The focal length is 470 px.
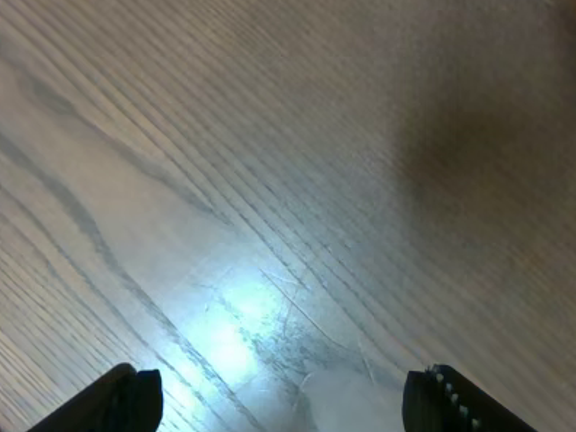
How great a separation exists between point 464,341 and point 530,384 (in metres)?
0.04

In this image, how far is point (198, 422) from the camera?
0.870 feet

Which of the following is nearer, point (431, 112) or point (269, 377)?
point (431, 112)

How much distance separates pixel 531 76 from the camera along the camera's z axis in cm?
22.5

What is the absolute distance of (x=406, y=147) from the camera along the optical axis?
237 millimetres

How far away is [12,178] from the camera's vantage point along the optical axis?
28.0cm

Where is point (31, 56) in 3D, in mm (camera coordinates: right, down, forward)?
(-150, -93, 274)

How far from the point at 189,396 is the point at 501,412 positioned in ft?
0.73

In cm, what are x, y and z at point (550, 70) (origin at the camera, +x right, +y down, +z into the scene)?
(12.3, -6.8, 22.3)

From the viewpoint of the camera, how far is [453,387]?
8.7 centimetres

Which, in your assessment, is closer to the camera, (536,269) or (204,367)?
(536,269)

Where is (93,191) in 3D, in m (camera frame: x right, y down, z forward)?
(-0.112, -0.014, 0.270)

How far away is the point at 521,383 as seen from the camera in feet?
0.76

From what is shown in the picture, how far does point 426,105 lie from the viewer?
0.23m

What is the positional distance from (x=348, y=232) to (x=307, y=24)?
0.356 ft

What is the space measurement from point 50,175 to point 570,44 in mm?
282

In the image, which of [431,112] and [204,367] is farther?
[204,367]

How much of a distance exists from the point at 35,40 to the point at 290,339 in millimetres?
225

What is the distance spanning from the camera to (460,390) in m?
0.09

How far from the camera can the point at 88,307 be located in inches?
10.82

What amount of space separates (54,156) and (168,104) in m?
0.08
